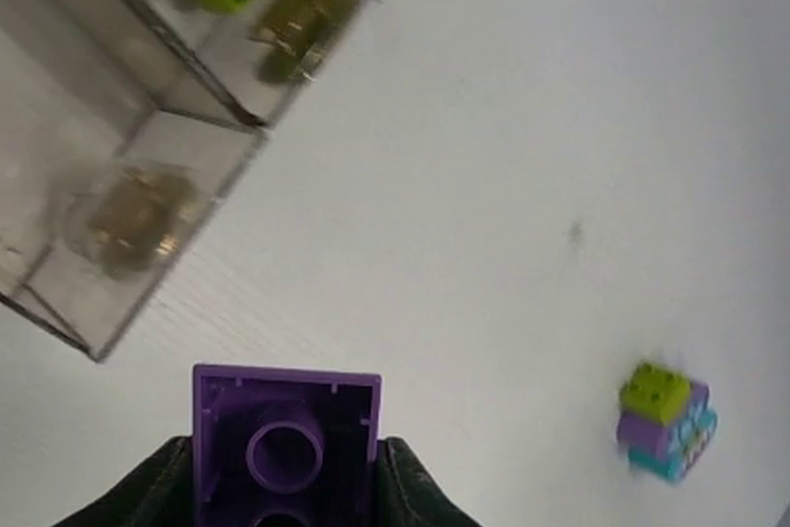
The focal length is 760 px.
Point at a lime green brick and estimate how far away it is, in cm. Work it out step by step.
Pixel: (655, 394)
Endpoints: (628, 382), (685, 405)
Apparent size = sqrt((685 - 628)**2 + (405 - 382)**2) = 61 px
Actual size ~ 3.9 cm
Distance = focal length * actual size / apparent size = 760 * 3.9 / 61 = 48.6 cm
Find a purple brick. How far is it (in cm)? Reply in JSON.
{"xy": [282, 435], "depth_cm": 13.4}
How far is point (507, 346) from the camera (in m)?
0.418
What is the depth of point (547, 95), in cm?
36.3
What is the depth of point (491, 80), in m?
0.338
